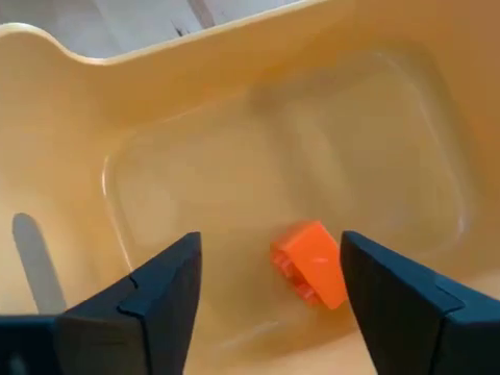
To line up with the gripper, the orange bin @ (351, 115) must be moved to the left in this image.
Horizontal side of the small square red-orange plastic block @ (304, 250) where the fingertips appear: left
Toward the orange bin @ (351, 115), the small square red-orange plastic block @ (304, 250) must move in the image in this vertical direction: up.
